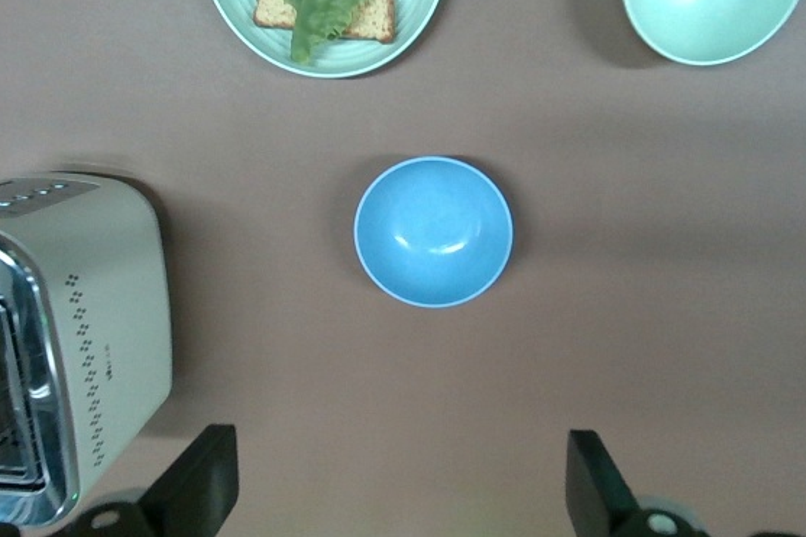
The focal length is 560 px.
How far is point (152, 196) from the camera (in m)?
0.532
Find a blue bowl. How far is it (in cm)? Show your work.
Position in the image: (431, 230)
Opposite edges: (353, 232), (514, 232)
Size in the image = 514 - 353 = 161 px
Actual size ~ 13.9 cm
Depth = focal length * actual size / size in the image = 560 * 13.9 / 161 = 48.3 cm
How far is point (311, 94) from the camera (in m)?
0.499
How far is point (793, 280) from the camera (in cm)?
53.7
